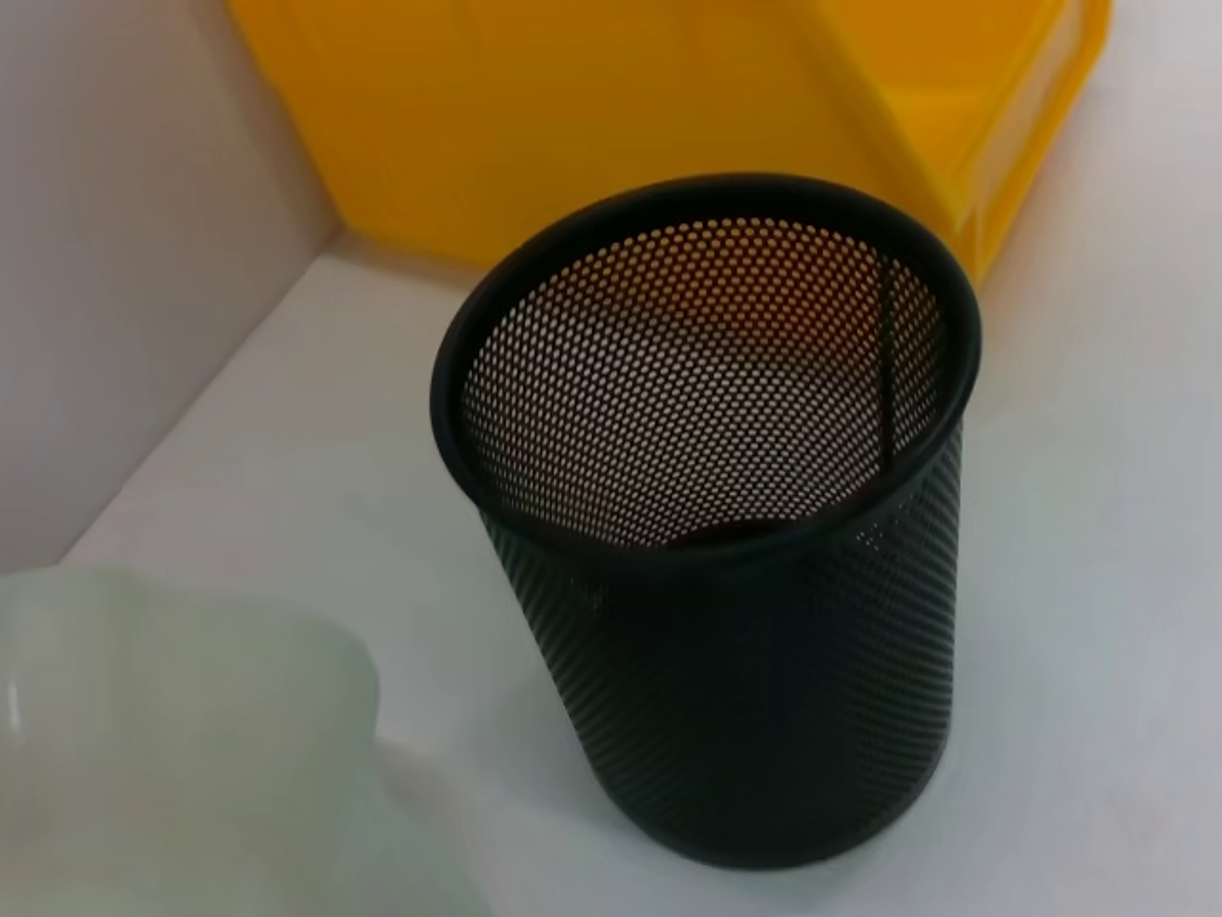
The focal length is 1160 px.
Input: Please check if the trash can at column 755, row 669's width goes beyond 3.4 centimeters.
Output: yep
Input: What is the true length of the trash can at column 755, row 669, not its size in pixels in cm? Round it.
Output: 13 centimeters
Input: I need to know which is nearer the camera, the pen holder at column 728, row 514 or the trash can at column 755, row 669.
Output: the trash can
